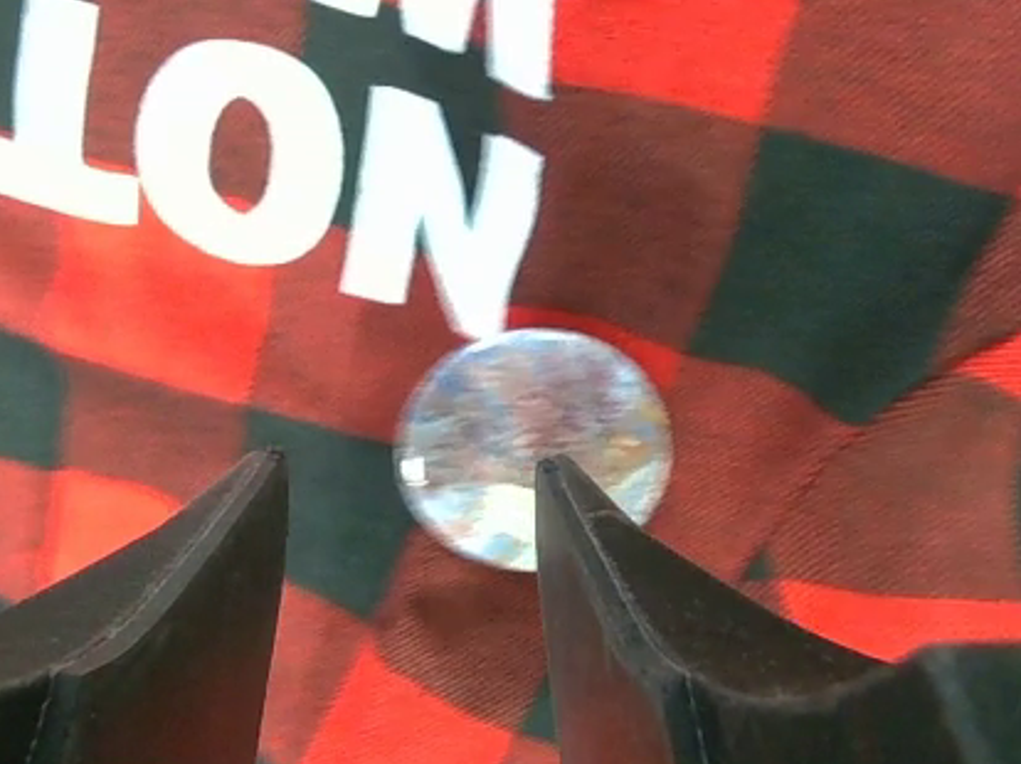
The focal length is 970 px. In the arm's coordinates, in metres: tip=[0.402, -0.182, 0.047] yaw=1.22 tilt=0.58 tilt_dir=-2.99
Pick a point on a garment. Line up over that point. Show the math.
Garment: pixel (824, 102)
Where the gripper would land: (439, 434)
Gap right in the image ≈ 0.055 m
Gap up in the image ≈ 0.055 m
Image right, in the arm's axes = (cos(yaw), sin(yaw)) = (cos(1.22), sin(1.22)) = (0.344, 0.939)
Image up, in the arm's axes = (-sin(yaw), cos(yaw)) = (-0.939, 0.344)
Move = gap right × image right + gap up × image up = 0.055 × (0.344, 0.939) + 0.055 × (-0.939, 0.344) = (-0.033, 0.071) m
Target = tip + move = (0.402, -0.182) + (-0.033, 0.071) = (0.369, -0.111) m
Length of the move = √((-0.033)² + 0.071²) = 0.078 m
Lined up before moving (within 0.02 m)? 0.078 ≥ 0.02, so no
